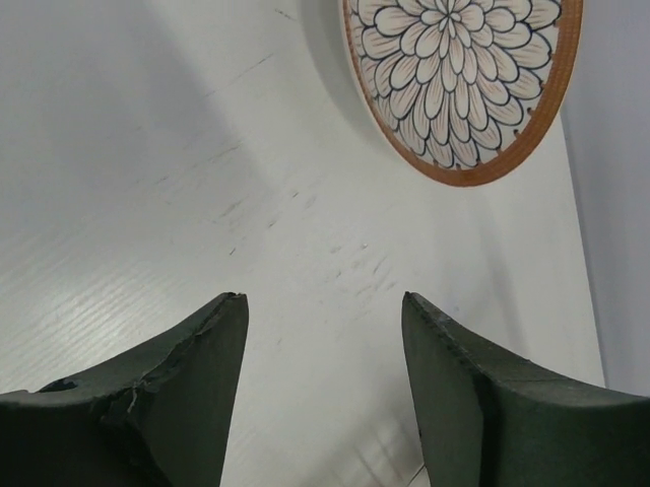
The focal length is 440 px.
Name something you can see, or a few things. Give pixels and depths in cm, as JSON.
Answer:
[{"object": "brown-rimmed petal-pattern plate", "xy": [462, 81], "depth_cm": 28.4}]

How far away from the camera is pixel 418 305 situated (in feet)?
0.41

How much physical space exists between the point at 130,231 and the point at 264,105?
0.09 m

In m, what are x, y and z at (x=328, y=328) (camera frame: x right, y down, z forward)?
(0.002, 0.053, 0.276)

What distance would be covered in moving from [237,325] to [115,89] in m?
0.12

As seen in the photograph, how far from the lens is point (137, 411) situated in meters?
0.07

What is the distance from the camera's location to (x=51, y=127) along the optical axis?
0.569 ft

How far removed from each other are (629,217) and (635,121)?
0.10 m

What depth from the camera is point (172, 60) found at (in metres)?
0.20

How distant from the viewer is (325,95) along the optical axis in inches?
9.64

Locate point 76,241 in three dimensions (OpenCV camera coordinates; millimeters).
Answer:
(-105, -1, 185)

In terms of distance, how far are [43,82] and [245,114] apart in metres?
0.09

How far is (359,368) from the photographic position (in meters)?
0.30

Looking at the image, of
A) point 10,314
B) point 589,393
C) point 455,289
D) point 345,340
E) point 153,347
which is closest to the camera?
point 589,393

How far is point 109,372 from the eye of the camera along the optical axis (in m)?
0.08

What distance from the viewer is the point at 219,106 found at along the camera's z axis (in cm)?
21.1

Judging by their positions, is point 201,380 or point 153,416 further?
point 201,380

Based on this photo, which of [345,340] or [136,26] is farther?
[345,340]
